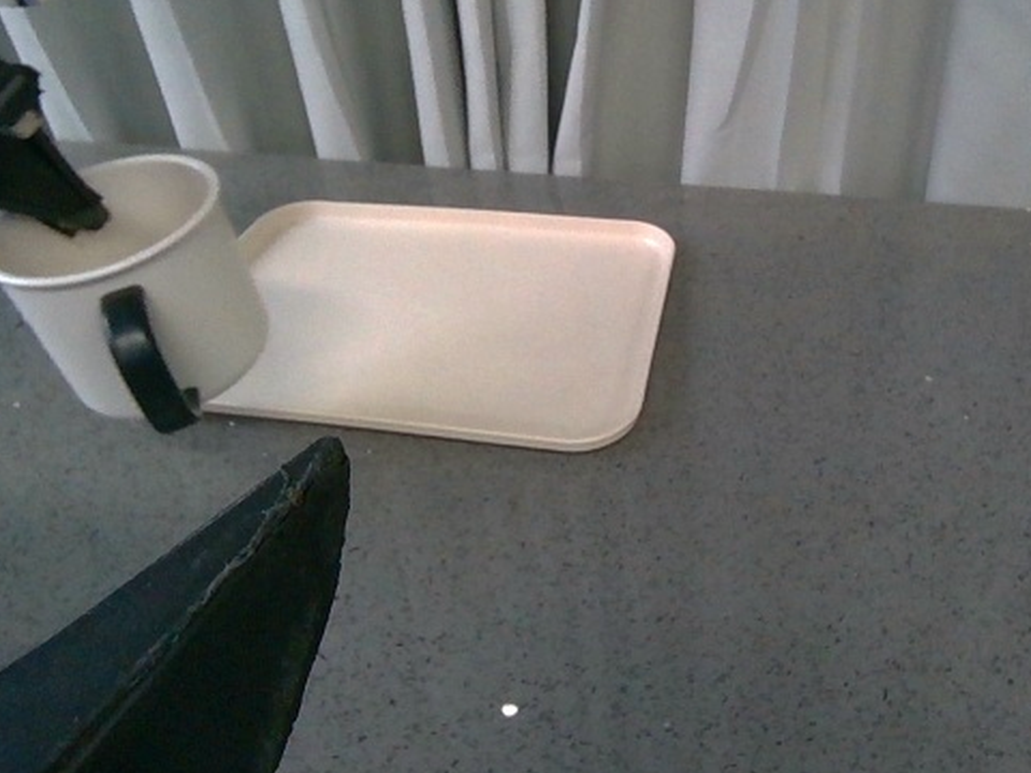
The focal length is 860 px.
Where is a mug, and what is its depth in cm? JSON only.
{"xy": [144, 308], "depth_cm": 37.2}
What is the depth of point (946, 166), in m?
0.640
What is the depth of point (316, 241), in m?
0.623
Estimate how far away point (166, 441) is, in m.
0.448
